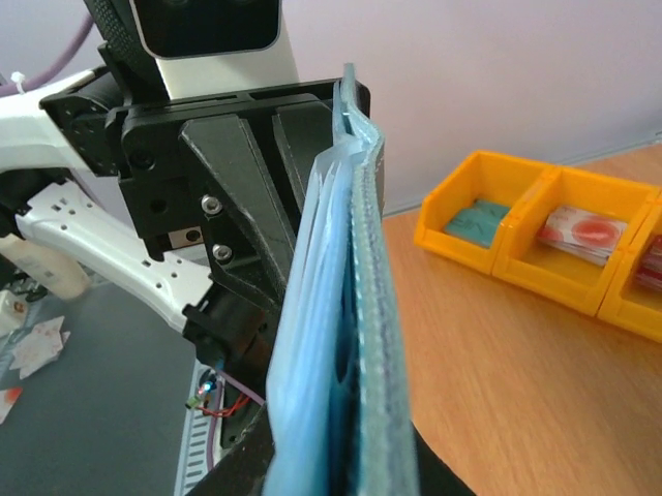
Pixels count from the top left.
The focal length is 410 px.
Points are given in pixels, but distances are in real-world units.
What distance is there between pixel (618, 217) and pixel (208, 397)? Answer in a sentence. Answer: The actual distance between pixel (618, 217) and pixel (208, 397) is close to 0.566 m.
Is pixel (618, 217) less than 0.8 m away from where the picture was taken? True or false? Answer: true
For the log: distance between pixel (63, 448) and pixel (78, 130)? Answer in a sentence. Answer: The real-world distance between pixel (63, 448) and pixel (78, 130) is approximately 0.464 m.
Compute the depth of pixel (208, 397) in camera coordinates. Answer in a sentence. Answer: The z-distance from the camera to pixel (208, 397) is 0.498 m.
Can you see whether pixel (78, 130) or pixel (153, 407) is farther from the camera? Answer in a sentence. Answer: For pixel (78, 130) versus pixel (153, 407), the deeper object is pixel (153, 407).
